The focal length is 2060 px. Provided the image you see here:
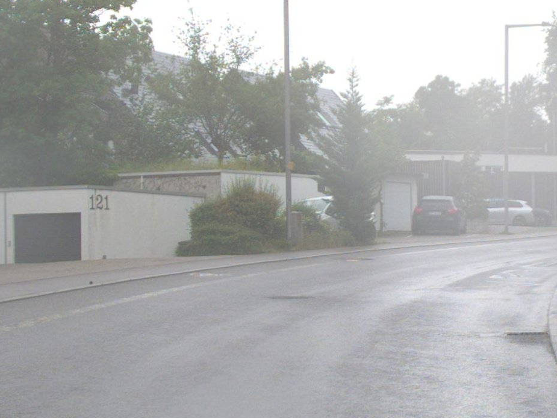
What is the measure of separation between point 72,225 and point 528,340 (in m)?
37.2

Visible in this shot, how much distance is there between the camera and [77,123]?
218ft

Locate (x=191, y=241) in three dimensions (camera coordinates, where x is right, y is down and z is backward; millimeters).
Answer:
(-2590, 955, -61564)

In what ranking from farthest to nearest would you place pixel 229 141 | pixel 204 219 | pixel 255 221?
pixel 229 141
pixel 204 219
pixel 255 221

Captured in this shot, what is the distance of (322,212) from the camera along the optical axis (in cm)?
5863

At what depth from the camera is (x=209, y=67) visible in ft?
243

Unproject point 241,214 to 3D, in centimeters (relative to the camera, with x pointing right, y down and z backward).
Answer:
(-99, 16, -5490)

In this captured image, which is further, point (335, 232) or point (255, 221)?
point (335, 232)

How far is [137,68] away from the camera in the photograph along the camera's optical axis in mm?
68484

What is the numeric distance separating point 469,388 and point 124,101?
48.8 m

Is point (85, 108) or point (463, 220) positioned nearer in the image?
point (85, 108)

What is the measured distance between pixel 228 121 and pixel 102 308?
4647 centimetres

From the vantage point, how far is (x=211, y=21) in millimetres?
74136

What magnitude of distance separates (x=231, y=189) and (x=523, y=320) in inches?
1451

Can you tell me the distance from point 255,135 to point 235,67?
2646 mm

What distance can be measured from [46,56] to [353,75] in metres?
12.4

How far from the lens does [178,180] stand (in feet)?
210

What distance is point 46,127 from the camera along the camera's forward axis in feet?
215

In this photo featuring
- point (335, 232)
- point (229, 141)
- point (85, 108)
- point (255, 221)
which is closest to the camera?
point (255, 221)

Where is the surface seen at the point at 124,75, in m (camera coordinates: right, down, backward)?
(-5.18, -4.46, -69.60)

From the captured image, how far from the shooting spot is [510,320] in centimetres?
2636

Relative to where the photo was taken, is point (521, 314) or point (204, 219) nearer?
point (521, 314)

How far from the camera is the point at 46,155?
6838 centimetres
